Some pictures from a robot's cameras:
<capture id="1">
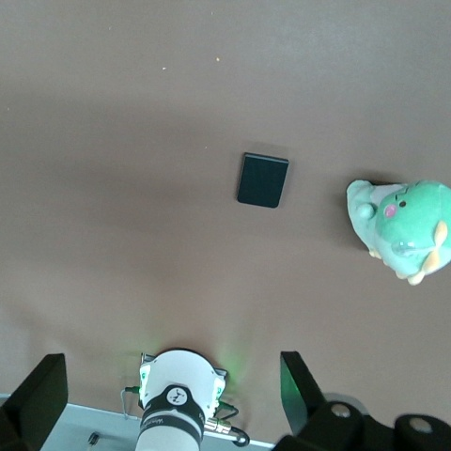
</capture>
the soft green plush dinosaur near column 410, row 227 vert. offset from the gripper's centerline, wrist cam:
Up by 1.1 inches.
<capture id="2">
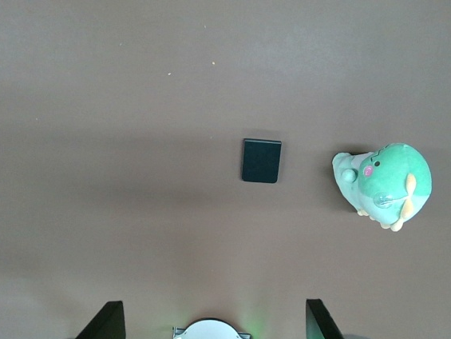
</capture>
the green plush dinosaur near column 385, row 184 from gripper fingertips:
14.8 inches.
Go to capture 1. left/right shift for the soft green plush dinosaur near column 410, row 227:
Right by 10.8 inches.
